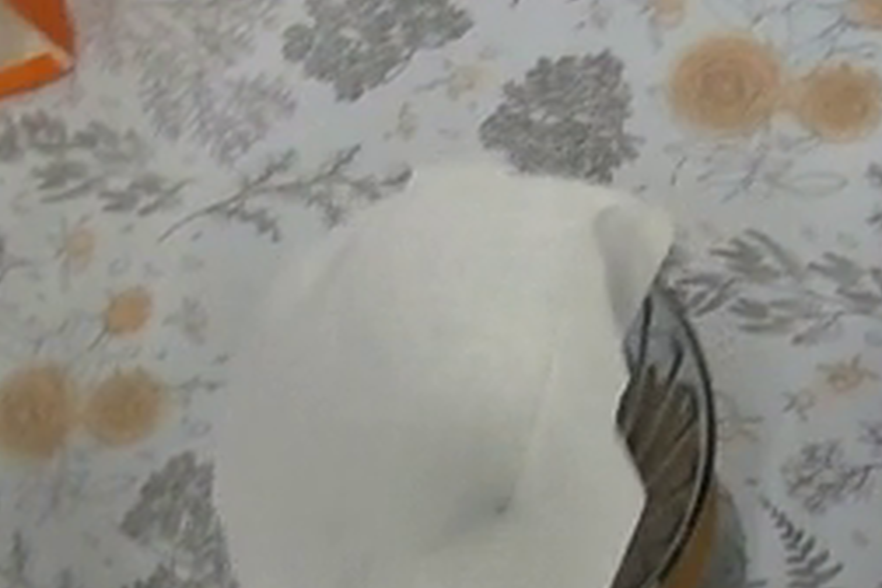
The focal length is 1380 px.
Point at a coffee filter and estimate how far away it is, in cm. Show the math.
Position in the image: (428, 495)
Edges: (226, 397), (616, 438)
Size in pixels = √((616 - 226)² + (438 - 397)²) = 392 px
Physical size ≈ 8.4 cm
Distance = focal length × physical size / size in pixels = 1380 × 8.4 / 392 = 29.6 cm
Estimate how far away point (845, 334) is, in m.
0.458
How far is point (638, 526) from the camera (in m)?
0.292
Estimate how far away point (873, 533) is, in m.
0.440
